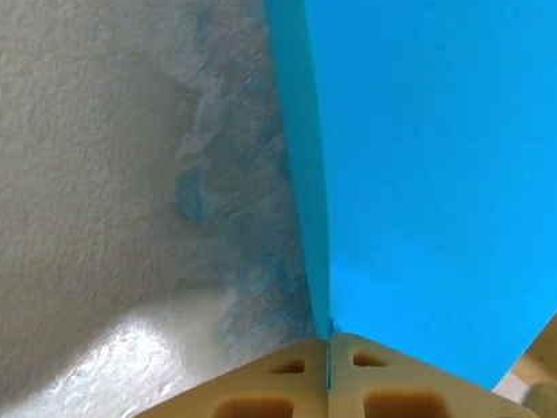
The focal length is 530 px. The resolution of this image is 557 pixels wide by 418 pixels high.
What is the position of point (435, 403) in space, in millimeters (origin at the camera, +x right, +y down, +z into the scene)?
(21, 26, 71)

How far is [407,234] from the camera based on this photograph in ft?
0.36

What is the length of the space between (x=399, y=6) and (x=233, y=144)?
0.134 ft

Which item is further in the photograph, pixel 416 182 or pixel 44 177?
pixel 416 182

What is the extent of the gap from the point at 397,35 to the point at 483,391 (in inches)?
2.49

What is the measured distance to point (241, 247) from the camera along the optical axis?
112 millimetres

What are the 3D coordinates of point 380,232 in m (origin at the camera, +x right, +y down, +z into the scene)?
(0.022, 0.005, 0.111)

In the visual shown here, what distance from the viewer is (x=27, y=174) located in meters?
0.08

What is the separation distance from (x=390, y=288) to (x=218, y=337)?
0.04 m

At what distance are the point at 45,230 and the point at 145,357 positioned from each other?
0.110 feet

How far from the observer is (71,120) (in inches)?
3.26

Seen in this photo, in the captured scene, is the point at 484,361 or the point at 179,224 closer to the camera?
the point at 179,224

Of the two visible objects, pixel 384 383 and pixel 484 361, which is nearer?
pixel 384 383

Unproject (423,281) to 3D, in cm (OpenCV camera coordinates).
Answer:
(3.2, 1.6, 11.5)

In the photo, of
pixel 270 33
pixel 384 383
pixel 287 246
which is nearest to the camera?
pixel 384 383

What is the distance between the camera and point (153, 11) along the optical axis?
86mm

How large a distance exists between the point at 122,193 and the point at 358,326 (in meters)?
0.06

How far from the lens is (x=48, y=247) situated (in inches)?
3.42

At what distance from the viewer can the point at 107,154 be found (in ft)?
0.29

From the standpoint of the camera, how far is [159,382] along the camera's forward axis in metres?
0.11

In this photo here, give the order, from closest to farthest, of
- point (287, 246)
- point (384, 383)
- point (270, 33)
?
point (384, 383) → point (270, 33) → point (287, 246)

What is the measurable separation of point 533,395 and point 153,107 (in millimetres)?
104

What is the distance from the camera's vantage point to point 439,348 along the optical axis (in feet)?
0.40
